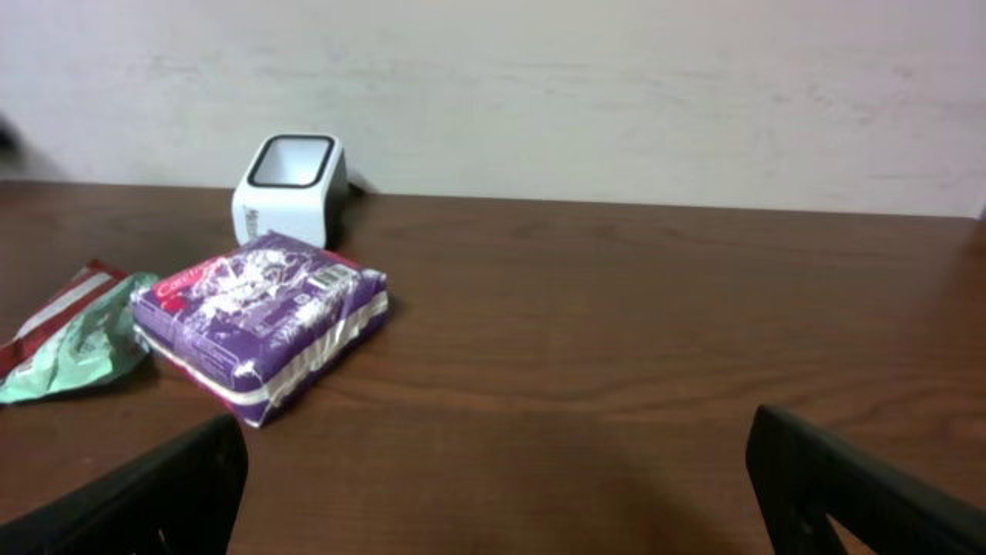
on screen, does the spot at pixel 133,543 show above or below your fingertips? below
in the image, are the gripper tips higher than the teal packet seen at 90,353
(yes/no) no
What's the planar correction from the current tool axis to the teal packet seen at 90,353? 24.4 centimeters to the left, 9.7 centimeters down
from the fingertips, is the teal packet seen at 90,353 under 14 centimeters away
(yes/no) no
